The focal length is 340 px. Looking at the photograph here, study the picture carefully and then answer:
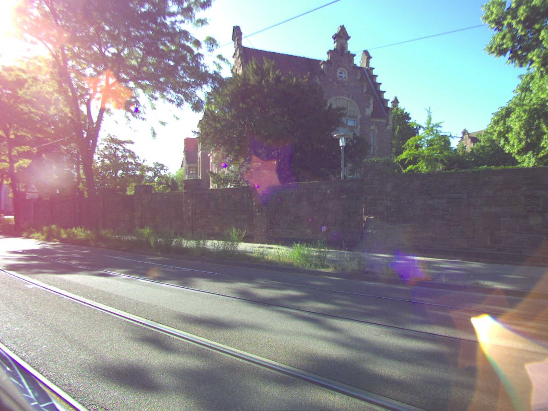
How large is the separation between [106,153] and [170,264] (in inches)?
1511

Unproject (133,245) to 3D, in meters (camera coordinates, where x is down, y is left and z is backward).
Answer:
(1.51, 5.45, -13.55)

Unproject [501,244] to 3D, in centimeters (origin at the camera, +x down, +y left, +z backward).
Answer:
(94, -562, -817)

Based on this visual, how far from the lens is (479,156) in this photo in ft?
221

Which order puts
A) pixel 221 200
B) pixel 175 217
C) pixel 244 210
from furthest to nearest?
pixel 175 217
pixel 221 200
pixel 244 210

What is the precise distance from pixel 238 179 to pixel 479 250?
14754 millimetres

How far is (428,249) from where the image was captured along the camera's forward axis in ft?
30.3

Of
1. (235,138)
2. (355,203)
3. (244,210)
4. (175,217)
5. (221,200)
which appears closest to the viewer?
(355,203)

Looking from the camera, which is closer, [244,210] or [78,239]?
[244,210]

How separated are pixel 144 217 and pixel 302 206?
10.9 meters

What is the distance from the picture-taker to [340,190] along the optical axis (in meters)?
11.1

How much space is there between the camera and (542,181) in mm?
7636

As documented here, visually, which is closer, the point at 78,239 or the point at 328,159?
the point at 78,239

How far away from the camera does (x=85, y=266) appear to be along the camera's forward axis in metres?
9.98

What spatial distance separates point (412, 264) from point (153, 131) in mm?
16881

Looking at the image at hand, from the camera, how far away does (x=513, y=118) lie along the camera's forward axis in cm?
1424

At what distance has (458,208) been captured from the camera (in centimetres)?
882

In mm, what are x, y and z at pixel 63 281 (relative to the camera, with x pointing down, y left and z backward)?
(1609, 4603, -7746)

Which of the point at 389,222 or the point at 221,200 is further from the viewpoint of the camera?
the point at 221,200

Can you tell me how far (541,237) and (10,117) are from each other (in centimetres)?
2780

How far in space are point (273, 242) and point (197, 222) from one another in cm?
490

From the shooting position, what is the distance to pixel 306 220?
12.1 m

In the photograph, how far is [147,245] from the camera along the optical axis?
12888mm
